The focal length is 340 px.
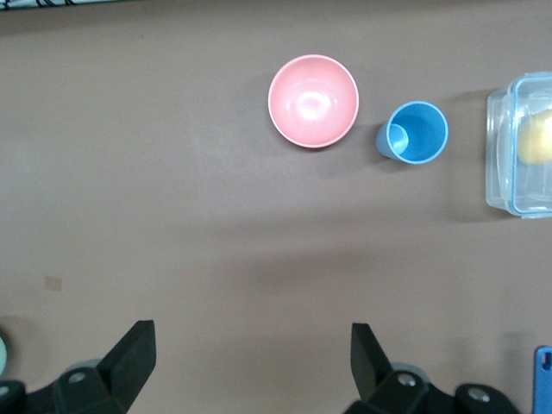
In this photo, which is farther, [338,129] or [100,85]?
[100,85]

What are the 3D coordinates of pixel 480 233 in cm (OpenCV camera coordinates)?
(34.5, 4.2, 56.4)

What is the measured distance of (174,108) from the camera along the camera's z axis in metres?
0.550

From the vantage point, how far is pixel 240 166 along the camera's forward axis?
0.558 meters

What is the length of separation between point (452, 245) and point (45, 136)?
714mm

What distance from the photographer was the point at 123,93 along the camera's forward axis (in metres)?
0.549

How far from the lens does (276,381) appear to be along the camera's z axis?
594 millimetres

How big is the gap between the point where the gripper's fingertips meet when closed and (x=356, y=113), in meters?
0.406

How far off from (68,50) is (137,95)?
13.3cm

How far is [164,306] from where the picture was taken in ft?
1.911

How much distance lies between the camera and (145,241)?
0.572 m

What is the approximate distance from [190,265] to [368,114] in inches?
15.49

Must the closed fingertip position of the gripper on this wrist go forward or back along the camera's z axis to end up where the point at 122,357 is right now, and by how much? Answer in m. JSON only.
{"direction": "back", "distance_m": 0.046}

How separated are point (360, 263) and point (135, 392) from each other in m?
0.484

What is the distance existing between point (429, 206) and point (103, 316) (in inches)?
23.53

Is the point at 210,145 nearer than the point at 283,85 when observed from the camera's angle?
No

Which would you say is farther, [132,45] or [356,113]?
[132,45]

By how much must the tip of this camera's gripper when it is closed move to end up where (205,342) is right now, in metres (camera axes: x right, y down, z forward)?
(-0.117, 0.178, 0.424)

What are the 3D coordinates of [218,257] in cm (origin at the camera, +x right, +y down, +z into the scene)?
(-10.2, 8.4, 57.3)

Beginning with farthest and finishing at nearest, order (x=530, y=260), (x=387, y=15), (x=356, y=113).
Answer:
(x=530, y=260)
(x=387, y=15)
(x=356, y=113)

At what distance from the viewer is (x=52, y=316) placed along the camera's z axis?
587mm

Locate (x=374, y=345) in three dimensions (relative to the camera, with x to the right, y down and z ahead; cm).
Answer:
(3.7, 5.2, 12.6)

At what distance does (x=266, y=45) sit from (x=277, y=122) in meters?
0.138

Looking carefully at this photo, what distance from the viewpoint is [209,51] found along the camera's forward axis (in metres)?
0.541

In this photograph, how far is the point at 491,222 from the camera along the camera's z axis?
1.845ft

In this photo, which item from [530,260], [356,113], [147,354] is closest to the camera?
[147,354]

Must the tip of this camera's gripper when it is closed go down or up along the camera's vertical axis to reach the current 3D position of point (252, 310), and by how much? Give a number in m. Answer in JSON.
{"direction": "down", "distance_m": 0.117}
